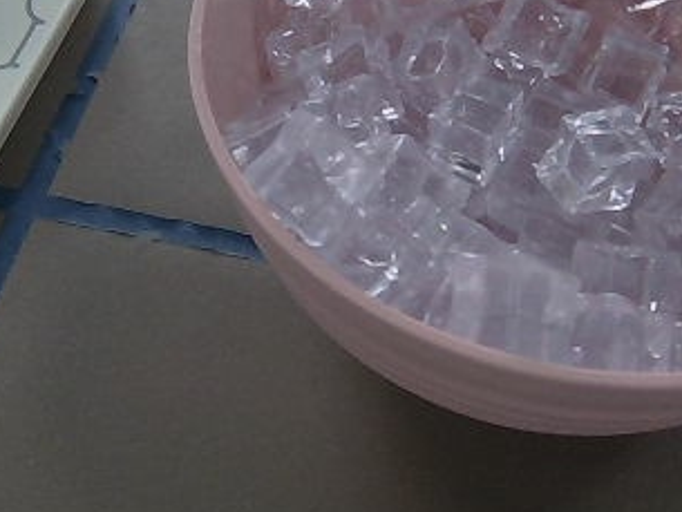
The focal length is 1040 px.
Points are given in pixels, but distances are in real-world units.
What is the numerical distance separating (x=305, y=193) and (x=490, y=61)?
0.11 meters

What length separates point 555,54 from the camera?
1.086 ft

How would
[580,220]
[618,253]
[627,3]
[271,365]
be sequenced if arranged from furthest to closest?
[627,3] > [271,365] > [580,220] > [618,253]

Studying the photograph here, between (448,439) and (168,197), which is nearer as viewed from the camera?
(448,439)

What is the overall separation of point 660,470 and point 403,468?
7.4cm

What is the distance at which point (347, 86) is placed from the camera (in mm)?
284

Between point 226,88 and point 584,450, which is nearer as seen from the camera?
point 226,88

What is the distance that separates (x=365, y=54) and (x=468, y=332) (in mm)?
104

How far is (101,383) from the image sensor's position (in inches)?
12.35

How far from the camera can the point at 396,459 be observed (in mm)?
302

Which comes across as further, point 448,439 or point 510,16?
point 510,16

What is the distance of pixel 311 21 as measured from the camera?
1.008ft

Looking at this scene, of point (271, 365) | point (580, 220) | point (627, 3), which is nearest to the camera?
point (580, 220)

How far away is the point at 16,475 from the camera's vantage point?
29.7 cm

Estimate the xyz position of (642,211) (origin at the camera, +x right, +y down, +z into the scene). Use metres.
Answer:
(0.086, -0.013, 0.297)

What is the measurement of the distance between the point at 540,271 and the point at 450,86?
10.0cm

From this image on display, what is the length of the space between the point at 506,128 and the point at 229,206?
0.10 metres

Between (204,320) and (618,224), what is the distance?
0.421 ft

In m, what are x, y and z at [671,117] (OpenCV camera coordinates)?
(0.102, -0.043, 0.320)

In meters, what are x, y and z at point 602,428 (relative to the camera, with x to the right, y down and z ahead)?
(0.061, 0.040, 0.247)

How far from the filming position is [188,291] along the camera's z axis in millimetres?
332

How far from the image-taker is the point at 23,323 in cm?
32.4

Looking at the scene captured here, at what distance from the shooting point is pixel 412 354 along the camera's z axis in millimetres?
229
